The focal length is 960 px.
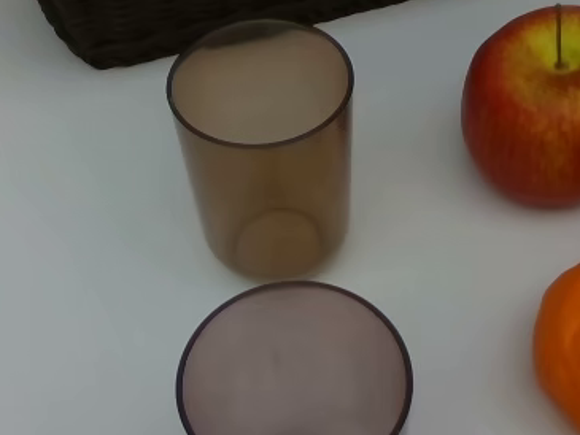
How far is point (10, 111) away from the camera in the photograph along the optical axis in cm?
50.0

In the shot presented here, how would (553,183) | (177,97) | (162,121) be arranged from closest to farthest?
(177,97), (553,183), (162,121)

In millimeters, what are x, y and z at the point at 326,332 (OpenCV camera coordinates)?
(13, 40, 330)

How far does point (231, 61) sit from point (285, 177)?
5.4 cm

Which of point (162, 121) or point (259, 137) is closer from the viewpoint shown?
point (259, 137)

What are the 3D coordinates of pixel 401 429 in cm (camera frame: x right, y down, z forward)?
(3.4, 6.5, 29.2)

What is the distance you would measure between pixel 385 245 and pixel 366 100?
95mm

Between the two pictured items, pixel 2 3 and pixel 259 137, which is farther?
pixel 2 3

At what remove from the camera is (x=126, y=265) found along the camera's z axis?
1.442 ft

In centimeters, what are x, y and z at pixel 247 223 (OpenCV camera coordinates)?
(-1.8, 0.2, 39.8)

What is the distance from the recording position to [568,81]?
41.0cm

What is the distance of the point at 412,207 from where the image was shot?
0.465 meters

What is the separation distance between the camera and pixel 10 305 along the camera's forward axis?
0.423 meters

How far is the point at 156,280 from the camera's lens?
17.14 inches

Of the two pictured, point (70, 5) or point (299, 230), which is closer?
point (299, 230)

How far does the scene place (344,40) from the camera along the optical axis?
540 millimetres

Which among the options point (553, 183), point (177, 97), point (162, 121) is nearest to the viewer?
point (177, 97)

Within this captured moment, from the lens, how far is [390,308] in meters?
0.429

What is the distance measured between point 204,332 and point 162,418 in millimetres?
99

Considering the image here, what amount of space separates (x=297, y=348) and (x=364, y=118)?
194mm

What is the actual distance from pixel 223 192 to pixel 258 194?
1.4cm

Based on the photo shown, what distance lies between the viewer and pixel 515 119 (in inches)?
16.40

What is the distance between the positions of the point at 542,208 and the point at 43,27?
0.939ft
